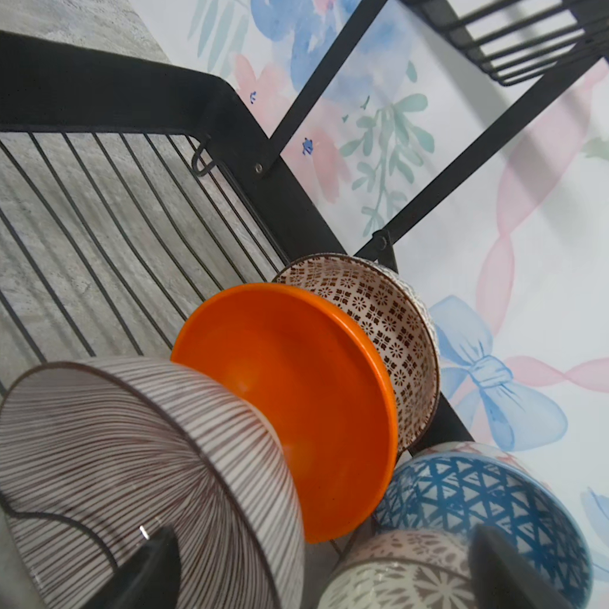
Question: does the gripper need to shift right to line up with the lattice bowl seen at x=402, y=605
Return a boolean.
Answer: True

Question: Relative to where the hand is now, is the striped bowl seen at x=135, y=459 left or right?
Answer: Looks like left.

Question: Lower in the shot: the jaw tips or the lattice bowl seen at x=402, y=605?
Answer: In the shot, the lattice bowl seen at x=402, y=605 appears lower than the jaw tips.

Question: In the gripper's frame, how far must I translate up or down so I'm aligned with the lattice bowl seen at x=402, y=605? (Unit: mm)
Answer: You'd move 138 millimeters down.

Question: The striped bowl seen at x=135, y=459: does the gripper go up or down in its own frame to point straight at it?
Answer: You'd move down.

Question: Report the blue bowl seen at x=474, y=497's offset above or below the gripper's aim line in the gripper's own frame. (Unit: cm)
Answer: Move 12.8 centimeters down.

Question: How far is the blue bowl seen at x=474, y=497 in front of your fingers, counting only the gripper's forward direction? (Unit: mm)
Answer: Approx. 124 millimeters.

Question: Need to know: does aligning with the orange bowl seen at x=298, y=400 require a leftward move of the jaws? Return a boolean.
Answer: True

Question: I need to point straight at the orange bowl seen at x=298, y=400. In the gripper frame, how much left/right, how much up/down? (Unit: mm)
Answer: Go 12 millimeters left and 30 millimeters down.

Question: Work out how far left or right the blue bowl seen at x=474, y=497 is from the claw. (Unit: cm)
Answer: Should be 10.2 centimeters right.

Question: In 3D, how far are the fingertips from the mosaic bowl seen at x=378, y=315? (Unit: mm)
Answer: 115 millimeters away.

